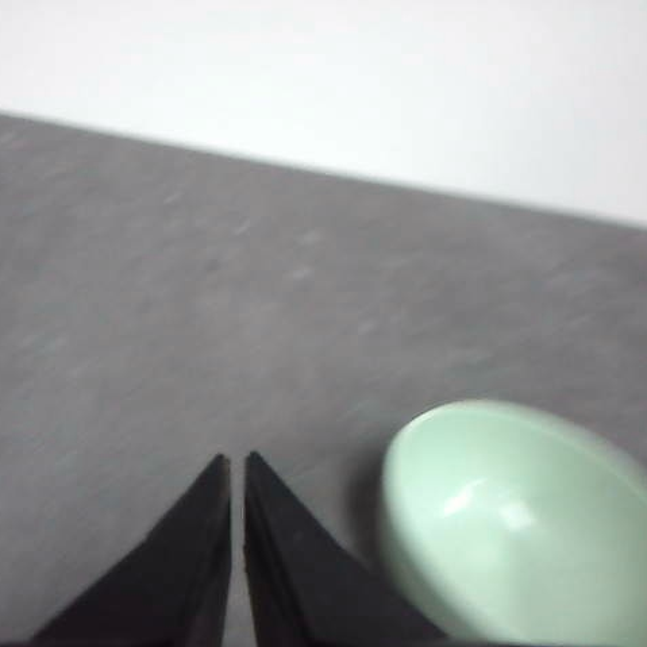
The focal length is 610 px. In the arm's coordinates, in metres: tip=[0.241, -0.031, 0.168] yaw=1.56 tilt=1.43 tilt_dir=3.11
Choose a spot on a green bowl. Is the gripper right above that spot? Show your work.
Green bowl: at (512, 526)
Where the gripper would land: below the picture
Offset right in the picture ≈ 0.164 m
Offset up in the picture ≈ 0.131 m
Picture right, in the arm's axes = (cos(yaw), sin(yaw)) = (cos(1.56), sin(1.56)) = (0.011, 1.000)
Picture up, in the arm's axes = (-sin(yaw), cos(yaw)) = (-1.000, 0.011)
Move = offset right × picture right + offset up × picture up = 0.164 × (0.011, 1.000) + 0.131 × (-1.000, 0.011) = (-0.129, 0.165) m
Target = tip + move = (0.241, -0.031) + (-0.129, 0.165) = (0.112, 0.134) m
Length of the move = √((-0.129)² + 0.165²) = 0.209 m
Lined up (within 0.02 m)? 0.209 ≥ 0.02, so no
